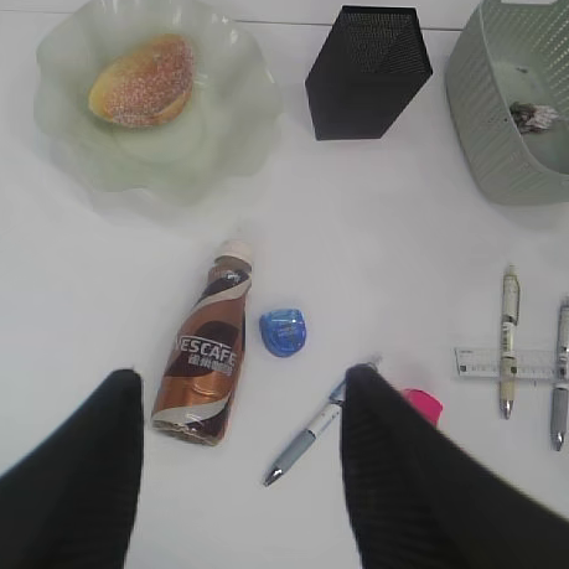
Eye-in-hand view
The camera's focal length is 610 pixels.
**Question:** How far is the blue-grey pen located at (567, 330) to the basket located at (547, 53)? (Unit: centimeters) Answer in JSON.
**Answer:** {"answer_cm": 31.0}

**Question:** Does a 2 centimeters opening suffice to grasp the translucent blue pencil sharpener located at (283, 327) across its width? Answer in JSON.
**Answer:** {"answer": false}

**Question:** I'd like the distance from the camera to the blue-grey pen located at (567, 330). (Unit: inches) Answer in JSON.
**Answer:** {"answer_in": 22.8}

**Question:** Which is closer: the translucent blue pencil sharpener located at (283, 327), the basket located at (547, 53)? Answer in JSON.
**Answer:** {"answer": "translucent blue pencil sharpener"}

